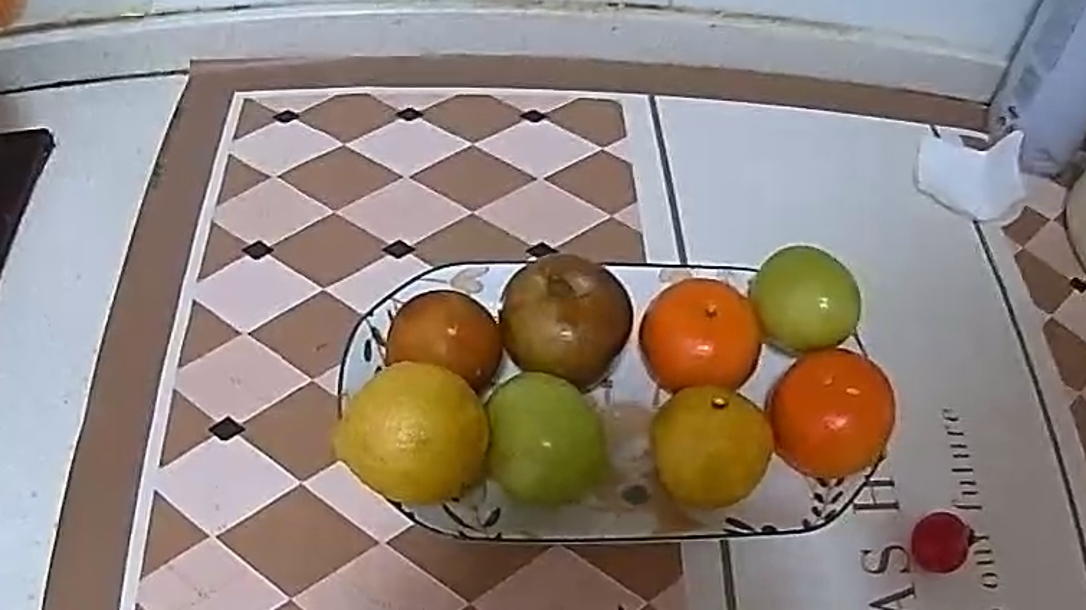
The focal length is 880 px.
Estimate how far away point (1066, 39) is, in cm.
47.7
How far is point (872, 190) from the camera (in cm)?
54.8
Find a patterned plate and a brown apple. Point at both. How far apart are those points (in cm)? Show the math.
Patterned plate: at (629, 504), depth ≈ 41.7 cm
Brown apple: at (566, 315), depth ≈ 40.8 cm
Difference across the image ≈ 9.5 cm
Depth difference = 41.7 - 40.8 = 0.9 cm
Straight-line distance = √(difference across the image² + depth difference²) = √(9.5² + 0.9²) = 9.5 cm
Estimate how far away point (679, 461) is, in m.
0.388
